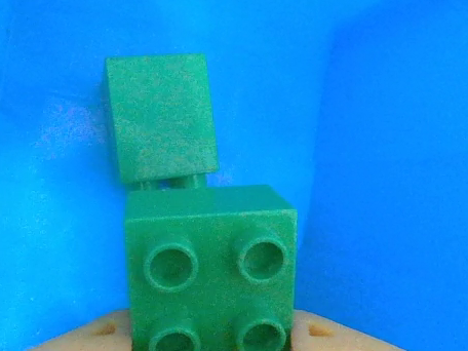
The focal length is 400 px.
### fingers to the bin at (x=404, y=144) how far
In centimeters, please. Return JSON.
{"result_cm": 8.3}

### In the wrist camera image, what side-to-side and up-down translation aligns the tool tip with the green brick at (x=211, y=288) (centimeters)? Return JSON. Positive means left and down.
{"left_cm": 0.0, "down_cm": -2.4}

